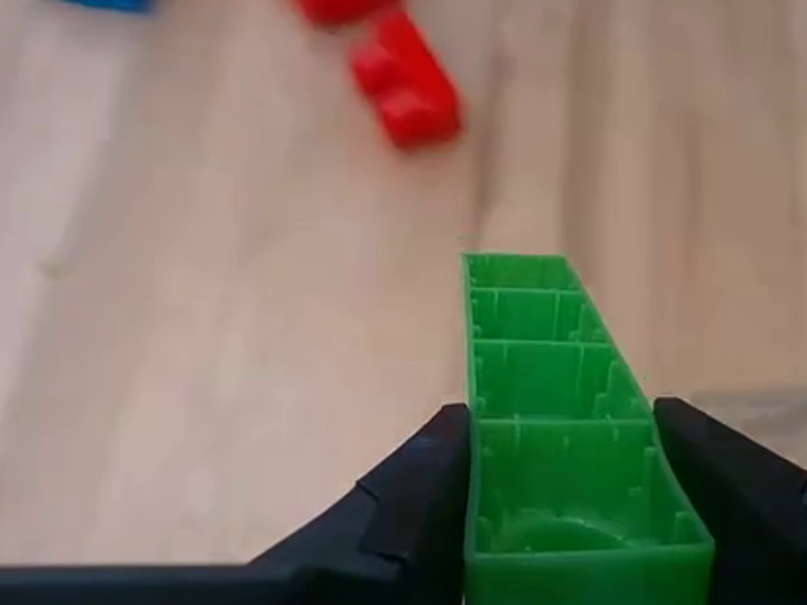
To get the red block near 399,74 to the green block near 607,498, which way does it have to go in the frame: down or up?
Down.
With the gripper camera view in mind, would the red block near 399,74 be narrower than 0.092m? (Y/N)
Y.
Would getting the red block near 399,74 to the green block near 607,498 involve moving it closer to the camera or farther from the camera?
Closer.
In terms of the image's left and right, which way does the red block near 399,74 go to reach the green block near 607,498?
Right.
